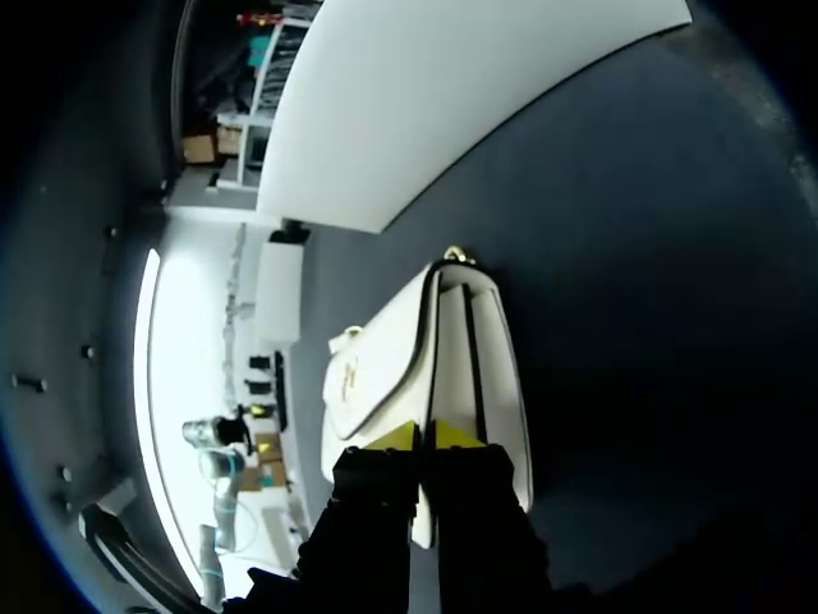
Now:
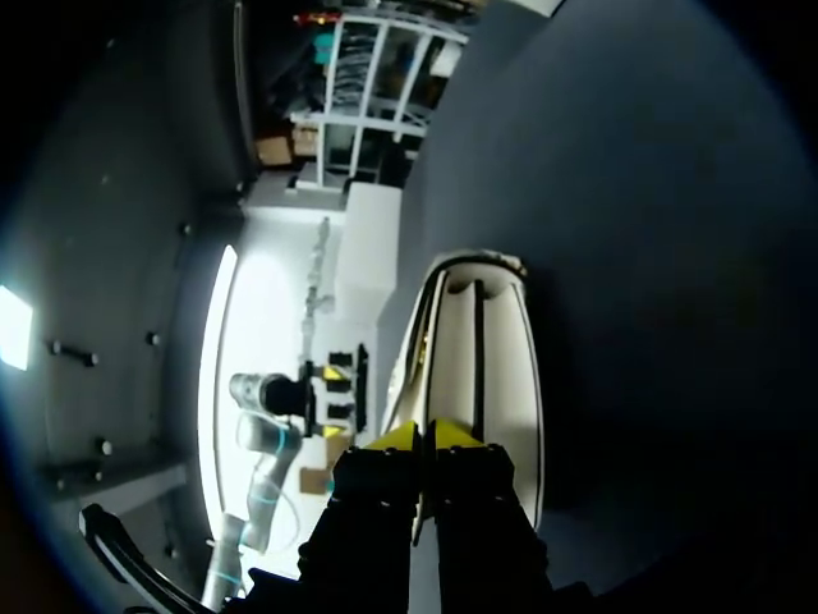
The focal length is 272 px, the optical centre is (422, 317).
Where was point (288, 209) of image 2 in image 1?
[208, 208]
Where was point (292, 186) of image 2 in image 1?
[213, 184]
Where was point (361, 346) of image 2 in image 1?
[277, 352]
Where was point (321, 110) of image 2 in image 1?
[247, 112]
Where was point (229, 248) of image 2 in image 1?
[153, 252]
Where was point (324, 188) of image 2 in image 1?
[243, 187]
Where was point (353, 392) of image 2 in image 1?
[273, 393]
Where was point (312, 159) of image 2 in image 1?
[234, 157]
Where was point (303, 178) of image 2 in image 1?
[224, 176]
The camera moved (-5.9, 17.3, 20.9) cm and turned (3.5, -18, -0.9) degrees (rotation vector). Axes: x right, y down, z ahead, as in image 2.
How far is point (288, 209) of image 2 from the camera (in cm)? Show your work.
Match in image 1: (208, 208)
Lens distortion: too large to triangulate
Estimated depth ~ 305.5 cm
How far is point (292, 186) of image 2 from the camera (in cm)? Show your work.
Match in image 1: (213, 184)
Lens distortion: too large to triangulate
Estimated depth ~ 311.4 cm
